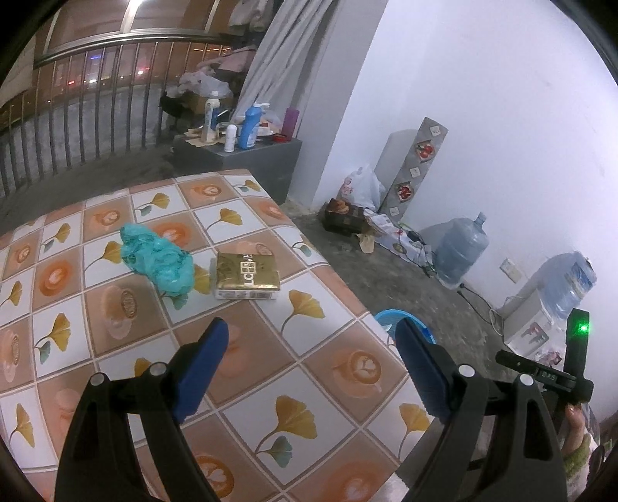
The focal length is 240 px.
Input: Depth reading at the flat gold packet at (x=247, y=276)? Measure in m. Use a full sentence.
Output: From the lens, the flat gold packet at (x=247, y=276) is about 0.254 m away.
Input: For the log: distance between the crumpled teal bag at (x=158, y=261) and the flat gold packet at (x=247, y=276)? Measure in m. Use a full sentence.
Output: The distance of the crumpled teal bag at (x=158, y=261) from the flat gold packet at (x=247, y=276) is about 0.100 m.
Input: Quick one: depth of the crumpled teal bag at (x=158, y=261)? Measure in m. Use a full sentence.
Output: The crumpled teal bag at (x=158, y=261) lies at roughly 0.210 m from the camera.
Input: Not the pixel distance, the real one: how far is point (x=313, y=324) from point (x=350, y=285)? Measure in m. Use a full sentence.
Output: Going straight from point (x=313, y=324) to point (x=350, y=285) covers 0.777 m.
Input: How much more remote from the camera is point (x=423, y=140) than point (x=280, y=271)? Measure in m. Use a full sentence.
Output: From the viewpoint, point (x=423, y=140) is farther than point (x=280, y=271) by approximately 0.787 m.
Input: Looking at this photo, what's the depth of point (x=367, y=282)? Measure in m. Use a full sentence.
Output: From the viewpoint of this photo, point (x=367, y=282) is 1.064 m away.
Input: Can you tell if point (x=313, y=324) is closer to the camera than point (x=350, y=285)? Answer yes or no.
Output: Yes.
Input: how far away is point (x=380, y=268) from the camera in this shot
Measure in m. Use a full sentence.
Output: In this image, the depth of point (x=380, y=268) is roughly 1.166 m.
